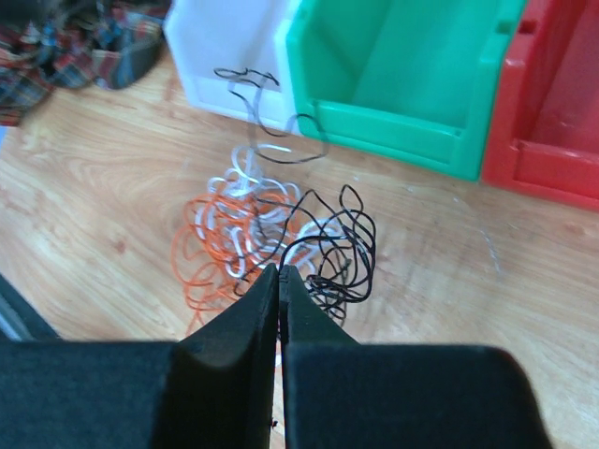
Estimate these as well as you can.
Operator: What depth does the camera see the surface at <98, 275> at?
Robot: 40.6 cm
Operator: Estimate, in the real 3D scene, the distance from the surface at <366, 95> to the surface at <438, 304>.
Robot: 15.2 cm
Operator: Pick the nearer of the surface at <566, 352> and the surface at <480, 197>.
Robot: The surface at <566, 352>
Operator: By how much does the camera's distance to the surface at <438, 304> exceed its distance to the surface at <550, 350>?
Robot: 3.2 cm
